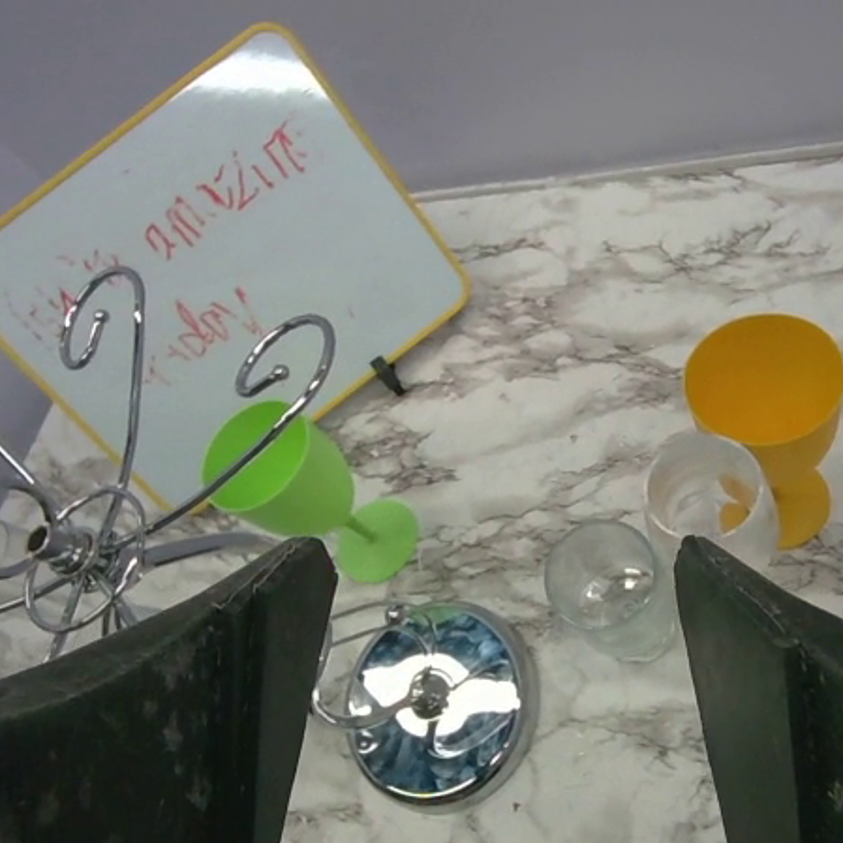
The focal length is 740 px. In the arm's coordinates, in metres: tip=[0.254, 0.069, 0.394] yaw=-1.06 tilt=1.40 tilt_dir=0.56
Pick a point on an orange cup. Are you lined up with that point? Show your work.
Orange cup: pixel (766, 376)
Where the gripper would land, going straight down: (711, 770)
Error right in the picture ≈ 0.073 m
Error up in the picture ≈ 0.191 m
Picture right, in the arm's axes = (cos(yaw), sin(yaw)) = (cos(-1.06), sin(-1.06)) = (0.489, -0.872)
Picture up, in the arm's axes = (-sin(yaw), cos(yaw)) = (0.872, 0.489)
Move = error right × picture right + error up × picture up = 0.073 × (0.489, -0.872) + 0.191 × (0.872, 0.489) = (0.202, 0.030) m
Target = tip + move = (0.254, 0.069) + (0.202, 0.030) = (0.456, 0.099) m
Distance to move = √(0.202² + 0.030²) = 0.204 m
Lined up (within 0.02 m)? 0.204 ≥ 0.02, so no
